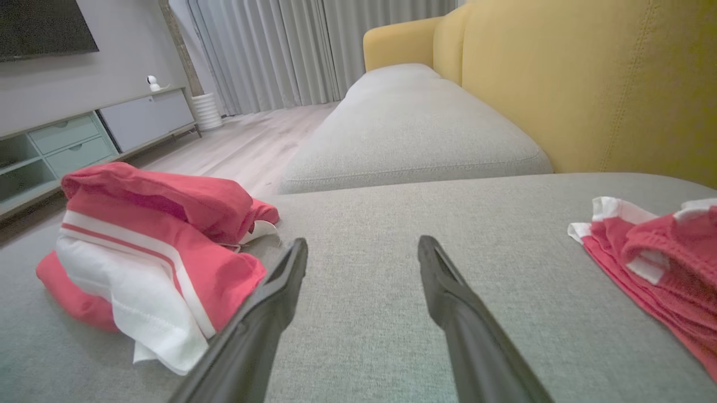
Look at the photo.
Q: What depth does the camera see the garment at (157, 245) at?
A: Roughly 20.9 centimeters from the viewpoint.
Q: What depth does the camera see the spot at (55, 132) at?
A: Roughly 156.2 centimeters from the viewpoint.
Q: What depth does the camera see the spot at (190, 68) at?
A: Roughly 282.2 centimeters from the viewpoint.
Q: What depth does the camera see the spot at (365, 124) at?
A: Roughly 69.7 centimeters from the viewpoint.
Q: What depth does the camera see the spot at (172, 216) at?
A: Roughly 23.0 centimeters from the viewpoint.
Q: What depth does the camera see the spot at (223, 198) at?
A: Roughly 24.2 centimeters from the viewpoint.
